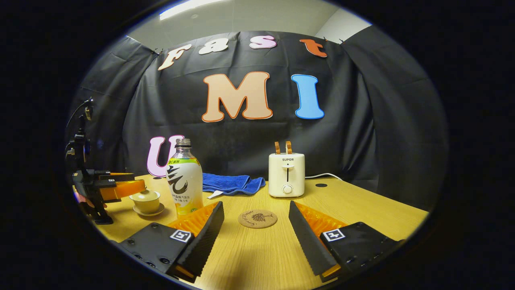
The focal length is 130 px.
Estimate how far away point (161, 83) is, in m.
0.65
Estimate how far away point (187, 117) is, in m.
0.67
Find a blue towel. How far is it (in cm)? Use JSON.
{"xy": [238, 184], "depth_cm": 54.5}
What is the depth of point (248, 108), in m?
0.64
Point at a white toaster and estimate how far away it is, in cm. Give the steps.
Location: (287, 168)
Opposite edges: (268, 175), (304, 175)
Apparent size = 304 − 268 = 36 px
Actual size ≈ 12.1 cm
Distance from the camera = focal length × actual size ÷ apparent size = 130 × 12.1 ÷ 36 = 43.7 cm
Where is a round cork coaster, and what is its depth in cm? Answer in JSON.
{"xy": [256, 218], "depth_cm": 27.3}
